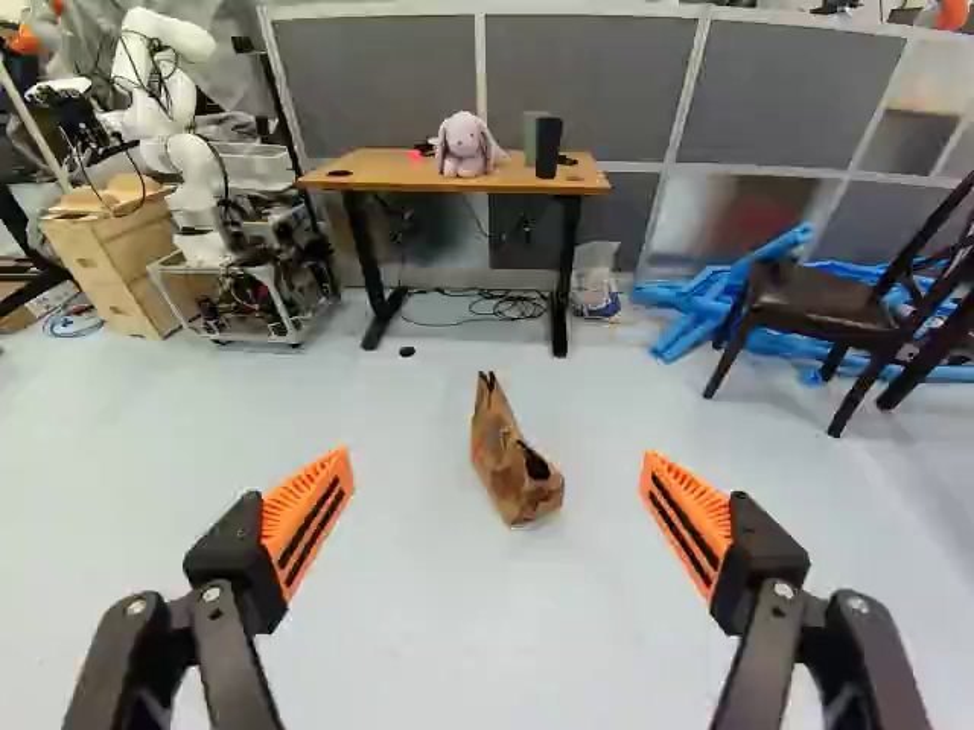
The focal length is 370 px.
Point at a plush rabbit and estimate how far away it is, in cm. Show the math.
Location: (464, 146)
Edge pixels: (438, 164), (489, 131)
Size in pixels = sqrt((489 - 438)**2 + (164 - 131)**2) = 61 px
True size ~ 19.9 cm
Depth = focal length * true size / size in pixels = 370 * 19.9 / 61 = 120.7 cm
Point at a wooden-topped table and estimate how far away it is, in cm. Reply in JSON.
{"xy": [358, 171], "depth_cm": 128.6}
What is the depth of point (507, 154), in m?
1.51
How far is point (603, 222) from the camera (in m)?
1.82
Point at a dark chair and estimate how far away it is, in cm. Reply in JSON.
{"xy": [813, 304], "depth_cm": 114.0}
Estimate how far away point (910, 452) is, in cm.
123.8
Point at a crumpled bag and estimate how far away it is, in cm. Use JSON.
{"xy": [512, 460], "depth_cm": 94.0}
